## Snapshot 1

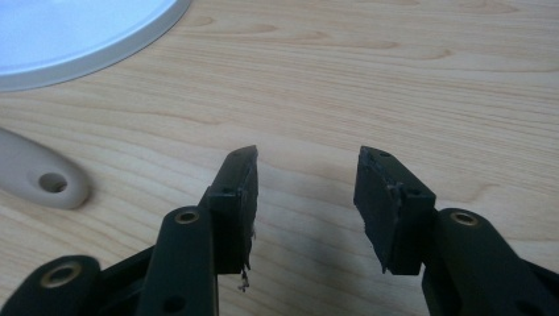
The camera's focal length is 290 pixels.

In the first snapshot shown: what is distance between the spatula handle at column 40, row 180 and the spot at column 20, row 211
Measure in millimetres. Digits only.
24

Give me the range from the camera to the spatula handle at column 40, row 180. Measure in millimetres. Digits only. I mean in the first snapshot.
124

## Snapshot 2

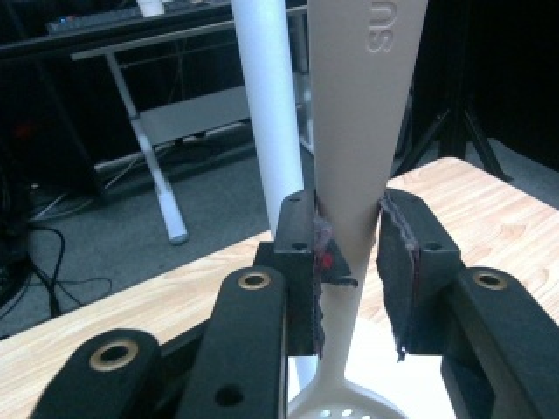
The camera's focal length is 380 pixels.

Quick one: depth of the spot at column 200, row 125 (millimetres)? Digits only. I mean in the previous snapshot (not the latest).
158

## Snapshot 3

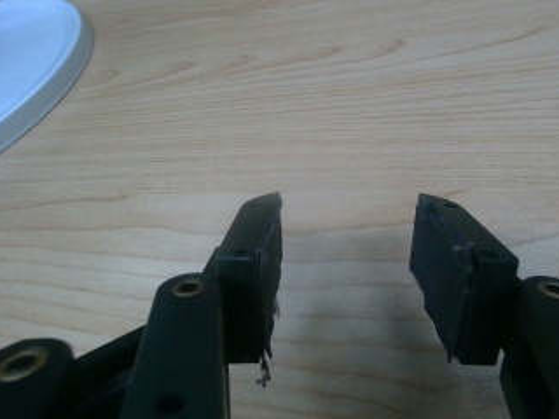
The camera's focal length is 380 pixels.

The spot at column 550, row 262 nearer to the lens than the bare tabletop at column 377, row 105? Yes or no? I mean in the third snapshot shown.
yes

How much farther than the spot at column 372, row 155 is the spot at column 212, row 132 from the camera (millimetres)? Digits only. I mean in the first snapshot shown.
65

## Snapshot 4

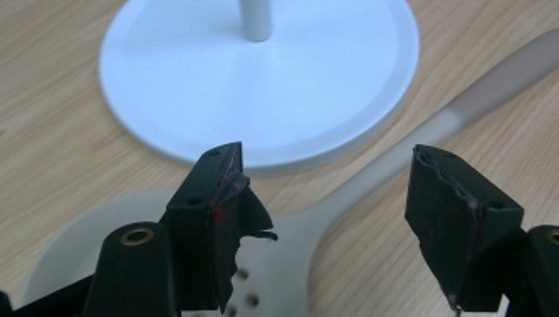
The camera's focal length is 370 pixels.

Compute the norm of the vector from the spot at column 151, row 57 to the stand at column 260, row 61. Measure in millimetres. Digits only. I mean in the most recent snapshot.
73

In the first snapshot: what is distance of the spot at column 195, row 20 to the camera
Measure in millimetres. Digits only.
218

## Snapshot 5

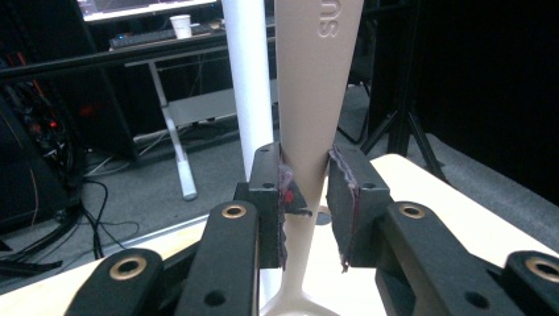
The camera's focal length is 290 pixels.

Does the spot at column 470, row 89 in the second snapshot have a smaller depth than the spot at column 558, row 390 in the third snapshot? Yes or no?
no

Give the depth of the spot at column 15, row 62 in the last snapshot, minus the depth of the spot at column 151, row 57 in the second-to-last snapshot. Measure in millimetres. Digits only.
1078

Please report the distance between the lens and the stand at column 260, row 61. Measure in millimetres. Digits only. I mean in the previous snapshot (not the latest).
235

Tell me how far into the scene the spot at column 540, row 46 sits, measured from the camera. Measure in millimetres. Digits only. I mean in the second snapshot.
1169

